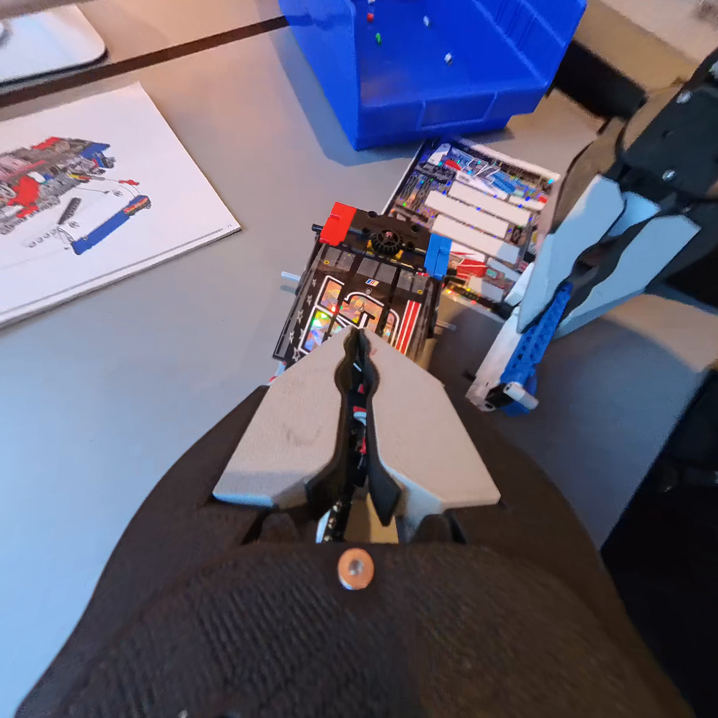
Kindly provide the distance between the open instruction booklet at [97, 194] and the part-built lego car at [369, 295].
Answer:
0.252 meters
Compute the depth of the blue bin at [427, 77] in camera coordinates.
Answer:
0.359 meters
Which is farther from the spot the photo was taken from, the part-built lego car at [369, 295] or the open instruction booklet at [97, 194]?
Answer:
The open instruction booklet
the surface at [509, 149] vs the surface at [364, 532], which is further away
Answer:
The surface at [509, 149]
